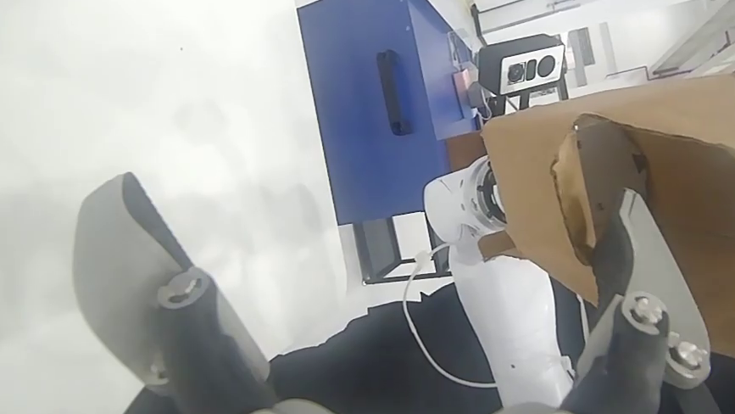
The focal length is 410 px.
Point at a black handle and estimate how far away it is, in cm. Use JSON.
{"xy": [386, 59], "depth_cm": 66.3}
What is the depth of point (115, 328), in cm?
7.1
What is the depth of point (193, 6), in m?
0.431
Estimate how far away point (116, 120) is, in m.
0.328
